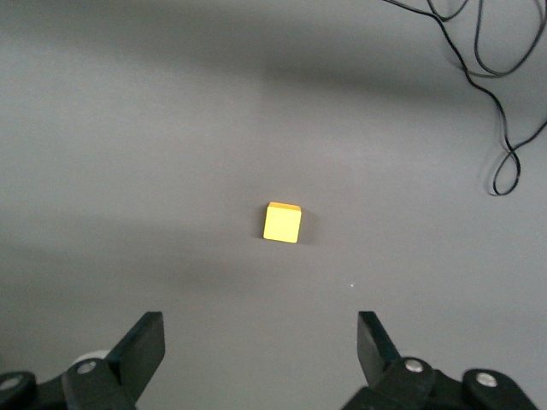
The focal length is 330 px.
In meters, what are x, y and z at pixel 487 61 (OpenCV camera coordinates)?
(0.324, -0.223, 0.501)

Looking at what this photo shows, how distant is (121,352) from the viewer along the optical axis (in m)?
0.12

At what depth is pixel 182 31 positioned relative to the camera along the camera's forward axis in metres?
0.51

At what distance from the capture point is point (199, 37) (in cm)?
50.8

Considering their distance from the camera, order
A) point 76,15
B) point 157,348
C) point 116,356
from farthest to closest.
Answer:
point 76,15, point 157,348, point 116,356

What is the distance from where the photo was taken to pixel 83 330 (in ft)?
1.92

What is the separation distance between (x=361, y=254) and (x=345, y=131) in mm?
205

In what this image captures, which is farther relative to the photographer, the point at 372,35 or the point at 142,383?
the point at 372,35

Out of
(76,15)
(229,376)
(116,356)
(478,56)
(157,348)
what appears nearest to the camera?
(116,356)

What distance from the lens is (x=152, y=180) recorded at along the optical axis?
21.35 inches

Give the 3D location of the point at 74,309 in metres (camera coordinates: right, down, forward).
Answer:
(-0.356, 0.183, 0.580)

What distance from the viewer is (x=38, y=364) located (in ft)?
1.96

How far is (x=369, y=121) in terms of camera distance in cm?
51.9

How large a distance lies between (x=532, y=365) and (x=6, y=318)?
93.1 cm

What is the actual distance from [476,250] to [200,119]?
50.0 centimetres

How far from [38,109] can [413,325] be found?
0.72m

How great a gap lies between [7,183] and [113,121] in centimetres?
21.4

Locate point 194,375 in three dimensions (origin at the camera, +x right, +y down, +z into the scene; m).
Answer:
(-0.147, 0.305, 0.592)

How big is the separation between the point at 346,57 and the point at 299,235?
28.9cm

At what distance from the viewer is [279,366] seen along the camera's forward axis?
584 mm

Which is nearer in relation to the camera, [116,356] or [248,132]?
[116,356]

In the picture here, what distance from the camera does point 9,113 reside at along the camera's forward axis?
53.3 centimetres

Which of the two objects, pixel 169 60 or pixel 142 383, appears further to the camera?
pixel 169 60
